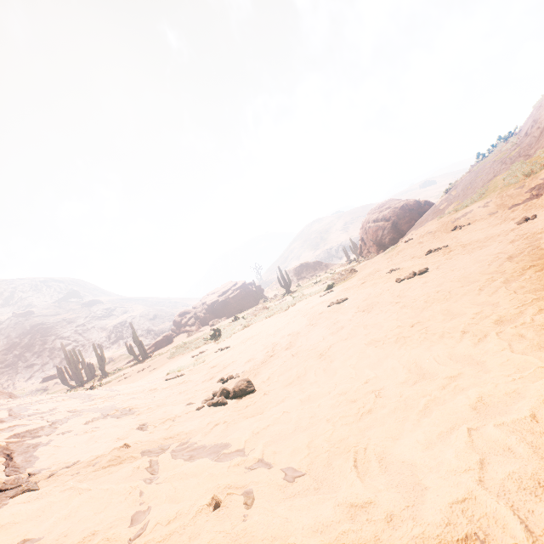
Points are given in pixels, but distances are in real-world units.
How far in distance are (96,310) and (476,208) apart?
8382 centimetres

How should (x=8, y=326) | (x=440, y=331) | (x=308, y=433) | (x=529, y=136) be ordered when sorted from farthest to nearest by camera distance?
1. (x=8, y=326)
2. (x=529, y=136)
3. (x=440, y=331)
4. (x=308, y=433)

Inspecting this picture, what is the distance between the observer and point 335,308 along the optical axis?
731 cm

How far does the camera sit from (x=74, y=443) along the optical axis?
2531 millimetres

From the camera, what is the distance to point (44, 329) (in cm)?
6341

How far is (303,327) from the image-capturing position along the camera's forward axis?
21.2 ft

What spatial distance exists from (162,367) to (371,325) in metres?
10.6

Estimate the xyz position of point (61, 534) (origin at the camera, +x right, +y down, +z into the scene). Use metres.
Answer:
(-0.84, 1.04, 1.08)

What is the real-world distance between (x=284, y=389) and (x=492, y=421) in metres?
2.03

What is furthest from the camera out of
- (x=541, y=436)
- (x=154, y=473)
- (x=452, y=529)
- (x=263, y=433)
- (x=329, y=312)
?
(x=329, y=312)

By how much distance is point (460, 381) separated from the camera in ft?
6.35

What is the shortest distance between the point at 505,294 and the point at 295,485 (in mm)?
3258

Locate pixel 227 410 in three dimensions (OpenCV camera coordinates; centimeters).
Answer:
(-47, 147, 288)

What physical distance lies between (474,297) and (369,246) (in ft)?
79.1

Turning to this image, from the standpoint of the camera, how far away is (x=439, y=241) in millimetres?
9750

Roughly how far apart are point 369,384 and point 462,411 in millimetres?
903

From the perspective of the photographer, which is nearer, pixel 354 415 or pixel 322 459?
pixel 322 459

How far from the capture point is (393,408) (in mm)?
1866

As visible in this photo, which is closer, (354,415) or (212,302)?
(354,415)

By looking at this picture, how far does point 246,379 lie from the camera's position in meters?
3.74

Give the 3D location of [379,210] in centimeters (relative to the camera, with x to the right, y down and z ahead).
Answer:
(1054, -604, 2667)

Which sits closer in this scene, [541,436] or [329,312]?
[541,436]

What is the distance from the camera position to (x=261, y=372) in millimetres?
4320
